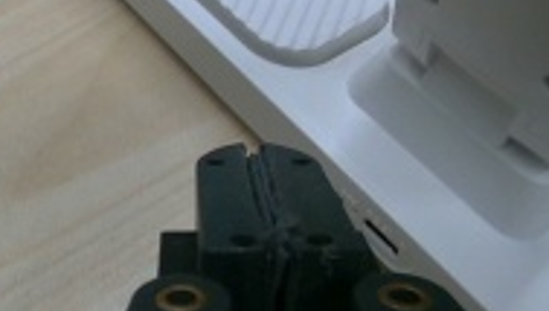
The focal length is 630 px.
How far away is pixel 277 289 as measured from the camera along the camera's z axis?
0.261 ft

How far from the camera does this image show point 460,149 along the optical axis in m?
0.12

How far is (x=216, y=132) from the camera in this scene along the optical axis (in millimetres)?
146

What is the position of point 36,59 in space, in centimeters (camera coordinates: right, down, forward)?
(-5.9, -2.4, 15.1)

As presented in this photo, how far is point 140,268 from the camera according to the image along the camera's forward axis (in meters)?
0.12

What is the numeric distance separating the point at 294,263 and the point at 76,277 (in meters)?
0.06

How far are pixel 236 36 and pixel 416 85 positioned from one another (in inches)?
1.59

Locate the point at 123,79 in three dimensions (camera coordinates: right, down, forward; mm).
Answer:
(-37, -18, 151)

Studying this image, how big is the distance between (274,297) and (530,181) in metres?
0.06

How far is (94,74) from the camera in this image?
151 millimetres

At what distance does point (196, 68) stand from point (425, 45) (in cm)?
5.6

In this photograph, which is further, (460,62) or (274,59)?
(274,59)

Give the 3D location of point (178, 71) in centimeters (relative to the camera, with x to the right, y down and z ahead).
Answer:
(-2.4, -2.1, 15.5)

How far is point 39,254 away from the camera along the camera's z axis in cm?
12.2

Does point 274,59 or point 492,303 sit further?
point 274,59

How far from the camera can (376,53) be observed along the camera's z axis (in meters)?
0.14

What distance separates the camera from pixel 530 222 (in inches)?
4.80

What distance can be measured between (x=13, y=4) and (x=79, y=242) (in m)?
0.07

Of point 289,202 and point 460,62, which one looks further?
point 460,62

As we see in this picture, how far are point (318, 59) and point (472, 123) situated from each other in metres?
0.04

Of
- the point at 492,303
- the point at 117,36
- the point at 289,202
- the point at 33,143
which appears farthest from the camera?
the point at 117,36

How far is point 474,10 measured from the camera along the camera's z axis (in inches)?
4.11

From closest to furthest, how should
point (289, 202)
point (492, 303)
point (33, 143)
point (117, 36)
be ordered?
point (289, 202)
point (492, 303)
point (33, 143)
point (117, 36)
